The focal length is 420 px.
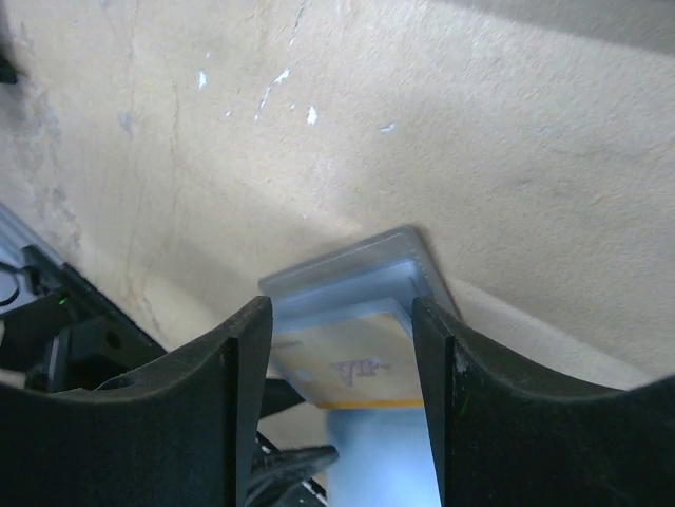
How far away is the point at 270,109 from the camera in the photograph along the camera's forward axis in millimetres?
188

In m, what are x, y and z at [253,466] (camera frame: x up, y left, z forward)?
(-0.090, 0.039, 0.179)

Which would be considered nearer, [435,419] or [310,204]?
[435,419]

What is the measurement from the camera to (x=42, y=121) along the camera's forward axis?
12.88 inches

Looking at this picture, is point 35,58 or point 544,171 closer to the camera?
point 544,171

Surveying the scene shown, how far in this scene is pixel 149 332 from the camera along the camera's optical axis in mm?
350

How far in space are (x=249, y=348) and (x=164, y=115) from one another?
0.589 feet

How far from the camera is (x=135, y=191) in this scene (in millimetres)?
283

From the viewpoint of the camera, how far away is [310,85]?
171 mm

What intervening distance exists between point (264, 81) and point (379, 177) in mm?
70

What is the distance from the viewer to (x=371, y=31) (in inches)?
5.83

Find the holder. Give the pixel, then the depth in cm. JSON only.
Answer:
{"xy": [347, 285], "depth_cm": 18.5}

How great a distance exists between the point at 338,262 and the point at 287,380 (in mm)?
74

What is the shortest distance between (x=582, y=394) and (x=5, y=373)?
0.419 meters

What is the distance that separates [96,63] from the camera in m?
0.255

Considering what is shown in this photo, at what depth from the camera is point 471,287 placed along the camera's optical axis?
16.1 centimetres

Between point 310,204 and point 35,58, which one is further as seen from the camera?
point 35,58

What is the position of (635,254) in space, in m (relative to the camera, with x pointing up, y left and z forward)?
(0.002, -0.089, 0.125)
